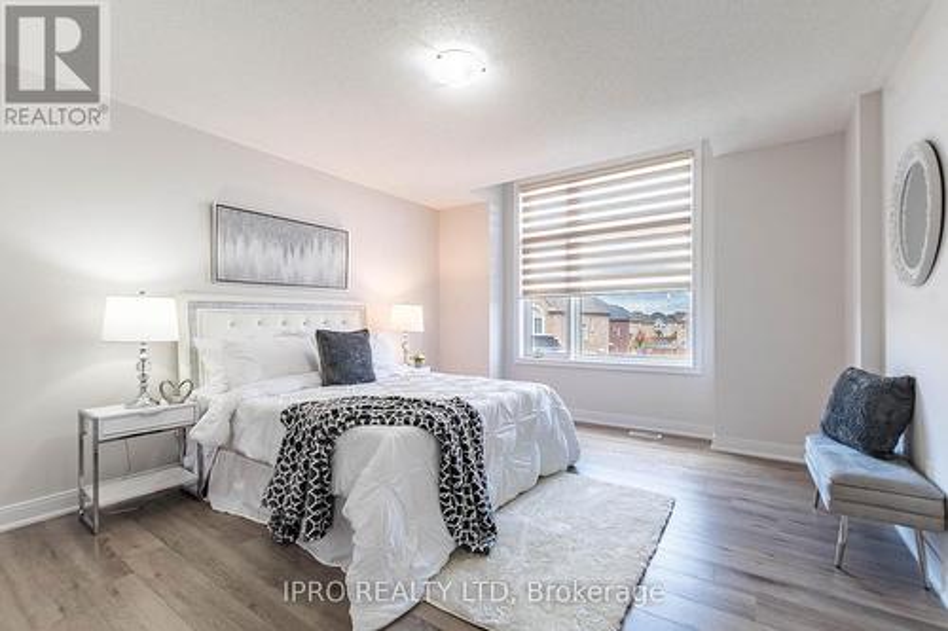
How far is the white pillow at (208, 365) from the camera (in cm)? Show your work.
Endpoints: (206, 336), (216, 393)
True size ≈ 39.3 cm
Size in pixels = sqrt((216 - 206)^2 + (393 - 336)^2) = 58 px
Focal length ≈ 450 px
Distance from the camera = focal length * true size / size in pixels = 450 * 39.3 / 58 = 304.9 cm
